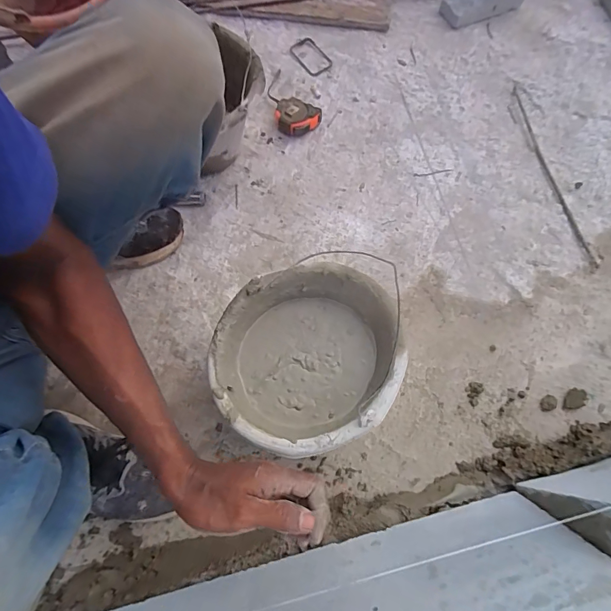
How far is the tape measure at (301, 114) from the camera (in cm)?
80.6
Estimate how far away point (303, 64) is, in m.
0.87
